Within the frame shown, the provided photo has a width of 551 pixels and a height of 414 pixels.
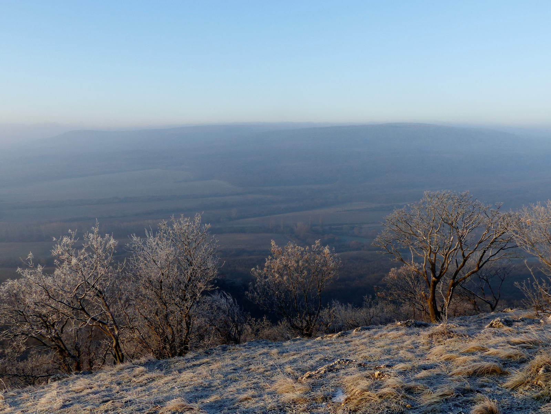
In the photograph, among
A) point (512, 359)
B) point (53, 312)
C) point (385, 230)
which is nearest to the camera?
point (512, 359)

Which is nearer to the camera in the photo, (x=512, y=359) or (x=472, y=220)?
(x=512, y=359)

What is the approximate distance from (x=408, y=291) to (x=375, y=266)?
173 ft

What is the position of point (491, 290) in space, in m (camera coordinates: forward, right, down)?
(22.39, 14.47, 5.59)

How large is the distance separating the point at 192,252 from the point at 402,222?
9.67 m

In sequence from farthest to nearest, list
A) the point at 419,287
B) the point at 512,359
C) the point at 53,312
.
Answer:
the point at 419,287 → the point at 53,312 → the point at 512,359

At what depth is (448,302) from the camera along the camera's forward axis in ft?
41.2

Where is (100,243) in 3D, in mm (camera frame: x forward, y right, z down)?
(12242, -6410, 1317)

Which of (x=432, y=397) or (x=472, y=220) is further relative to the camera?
(x=472, y=220)

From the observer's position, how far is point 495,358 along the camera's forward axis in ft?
18.0

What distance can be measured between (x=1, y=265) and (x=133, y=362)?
88.9m

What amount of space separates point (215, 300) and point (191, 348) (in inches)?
322

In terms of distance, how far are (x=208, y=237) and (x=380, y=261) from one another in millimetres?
67081

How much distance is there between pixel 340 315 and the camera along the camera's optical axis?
104 ft

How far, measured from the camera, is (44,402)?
284 inches

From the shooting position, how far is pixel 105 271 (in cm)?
1186

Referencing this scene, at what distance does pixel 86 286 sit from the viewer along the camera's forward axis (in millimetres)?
11359

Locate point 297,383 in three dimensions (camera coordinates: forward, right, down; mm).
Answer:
(5715, 380, 3010)

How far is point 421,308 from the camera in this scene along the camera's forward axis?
80.4ft

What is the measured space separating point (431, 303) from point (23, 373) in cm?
2245

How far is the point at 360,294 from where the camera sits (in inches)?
2303

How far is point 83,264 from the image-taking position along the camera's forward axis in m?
12.1

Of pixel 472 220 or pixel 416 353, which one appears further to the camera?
pixel 472 220
